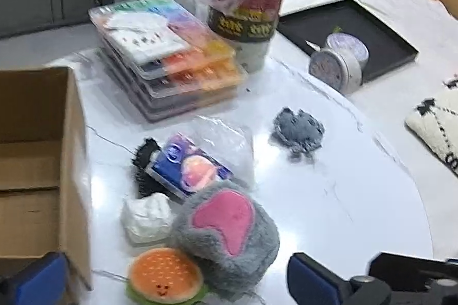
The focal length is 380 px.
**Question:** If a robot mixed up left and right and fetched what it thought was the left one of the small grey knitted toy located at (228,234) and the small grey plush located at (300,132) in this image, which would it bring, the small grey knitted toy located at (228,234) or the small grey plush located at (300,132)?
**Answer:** The small grey plush.

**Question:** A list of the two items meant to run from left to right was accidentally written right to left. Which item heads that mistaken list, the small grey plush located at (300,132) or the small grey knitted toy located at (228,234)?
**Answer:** The small grey plush.

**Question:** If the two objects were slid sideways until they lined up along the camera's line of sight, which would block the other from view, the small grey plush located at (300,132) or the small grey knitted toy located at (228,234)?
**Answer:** The small grey knitted toy.

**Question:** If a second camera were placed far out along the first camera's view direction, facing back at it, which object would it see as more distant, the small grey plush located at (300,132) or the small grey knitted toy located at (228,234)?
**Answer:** The small grey knitted toy.

